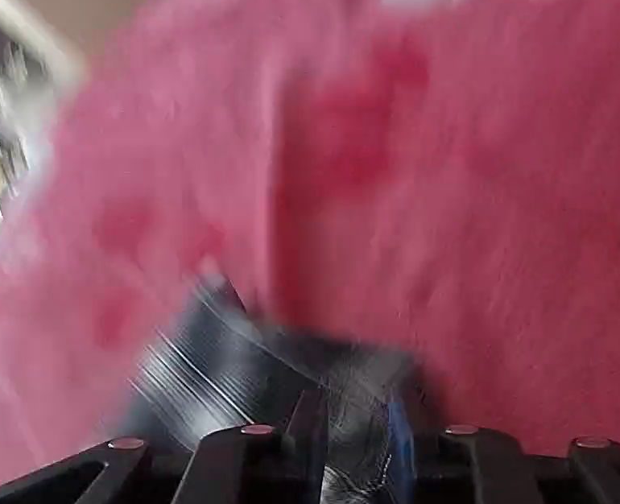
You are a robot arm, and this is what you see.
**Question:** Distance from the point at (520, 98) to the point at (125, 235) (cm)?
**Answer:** 27.1 cm

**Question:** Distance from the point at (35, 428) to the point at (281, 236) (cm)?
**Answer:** 21.1 cm

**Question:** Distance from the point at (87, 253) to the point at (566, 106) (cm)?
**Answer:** 33.3 cm

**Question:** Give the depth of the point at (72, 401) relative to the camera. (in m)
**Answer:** 0.340 m

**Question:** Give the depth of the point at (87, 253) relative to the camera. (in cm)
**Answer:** 41.9 cm

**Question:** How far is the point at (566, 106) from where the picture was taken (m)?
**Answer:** 0.233 m

